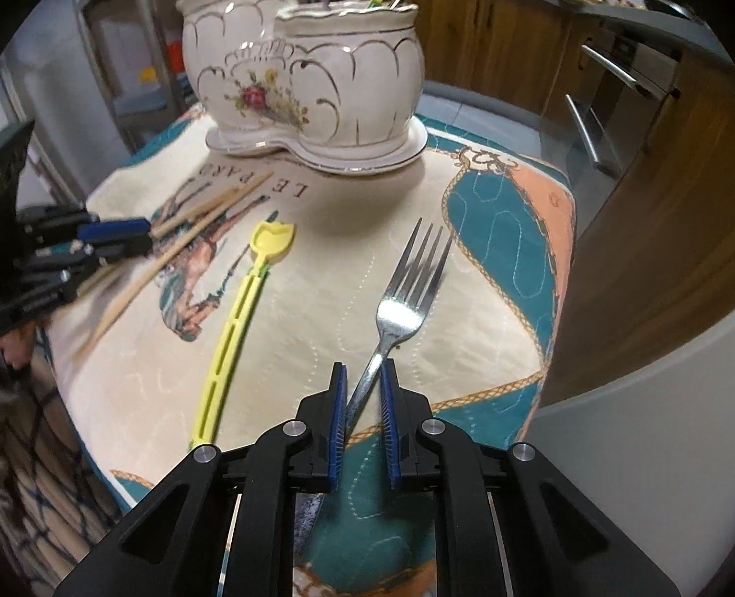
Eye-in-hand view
### How far from the camera would you say pixel (x=208, y=236) is? Roughly is fine.
~17 centimetres.

### Give me the depth of pixel (x=472, y=359). Roughly is fine.
~13 centimetres.

### Tell me how far into the scene pixel (x=191, y=506) sits, measured from the camera. Roughly is fine.
~4 centimetres.

